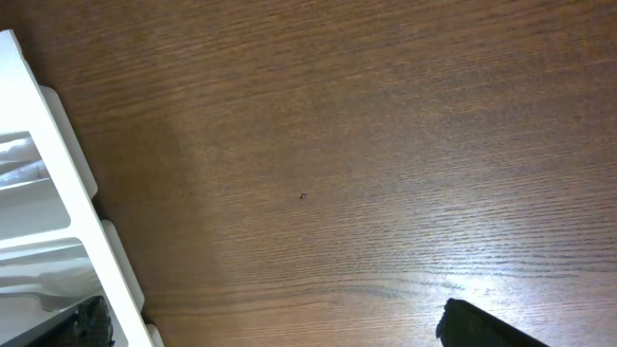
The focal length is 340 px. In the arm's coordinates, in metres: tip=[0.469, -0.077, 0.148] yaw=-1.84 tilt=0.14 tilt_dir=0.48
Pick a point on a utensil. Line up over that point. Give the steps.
Utensil: at (18, 149)
Where the gripper would land: (298, 167)
Offset right in the image: about -0.211 m
Offset up in the image: about 0.007 m
Image right, in the arm's axes = (cos(yaw), sin(yaw)) = (cos(-1.84), sin(-1.84)) = (-0.266, -0.964)
Image up, in the arm's axes = (-sin(yaw), cos(yaw)) = (0.964, -0.266)
Move = offset right * image right + offset up * image up = -0.211 * (-0.266, -0.964) + 0.007 * (0.964, -0.266) = (0.063, 0.202) m
Goal = tip + move = (0.469, -0.077) + (0.063, 0.202) = (0.532, 0.125) m
Length of the move = sqrt(0.063^2 + 0.202^2) = 0.212 m
Already lined up (within 0.02 m)? 0.212 >= 0.02, so no
